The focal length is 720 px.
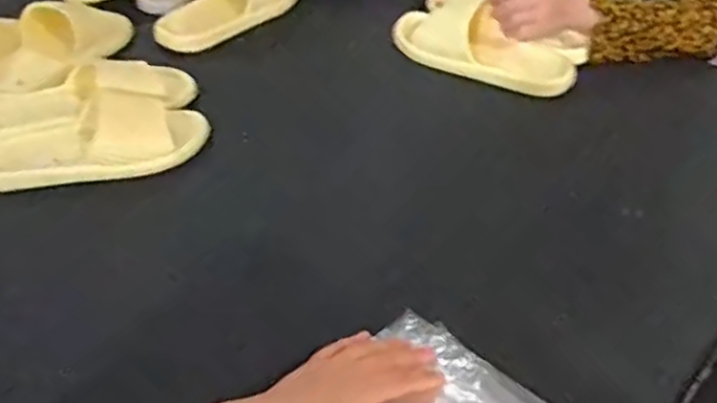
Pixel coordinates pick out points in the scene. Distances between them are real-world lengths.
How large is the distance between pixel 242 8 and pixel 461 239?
48.3 cm

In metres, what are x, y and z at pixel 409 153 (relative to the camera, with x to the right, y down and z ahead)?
(0.063, -0.059, 0.881)

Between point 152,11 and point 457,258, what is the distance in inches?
23.14

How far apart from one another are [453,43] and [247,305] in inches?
17.20

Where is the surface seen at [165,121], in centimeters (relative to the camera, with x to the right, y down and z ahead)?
(-22.3, -9.2, 84.4)

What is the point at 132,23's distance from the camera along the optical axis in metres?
1.051

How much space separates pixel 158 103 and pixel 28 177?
0.169m

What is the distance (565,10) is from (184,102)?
0.505 meters

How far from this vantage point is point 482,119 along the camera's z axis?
88.0 cm

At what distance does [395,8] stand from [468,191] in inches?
14.43

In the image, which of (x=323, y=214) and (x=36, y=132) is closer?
(x=36, y=132)

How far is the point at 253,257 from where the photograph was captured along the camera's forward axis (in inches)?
36.47

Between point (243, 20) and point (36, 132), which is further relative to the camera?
point (243, 20)

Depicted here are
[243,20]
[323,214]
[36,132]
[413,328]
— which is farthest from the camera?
[243,20]

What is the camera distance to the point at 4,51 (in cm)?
95.7

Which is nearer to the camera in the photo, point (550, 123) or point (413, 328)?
point (413, 328)

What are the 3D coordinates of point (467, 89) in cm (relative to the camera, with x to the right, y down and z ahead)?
(13.8, -14.2, 90.1)

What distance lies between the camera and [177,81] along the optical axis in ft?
2.967

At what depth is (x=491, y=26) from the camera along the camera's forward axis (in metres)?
0.966

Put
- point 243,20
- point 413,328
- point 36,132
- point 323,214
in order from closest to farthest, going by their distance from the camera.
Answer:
point 413,328 → point 36,132 → point 323,214 → point 243,20

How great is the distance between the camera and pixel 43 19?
0.983 meters

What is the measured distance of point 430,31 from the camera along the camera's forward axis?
974 mm

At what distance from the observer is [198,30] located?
1024 millimetres
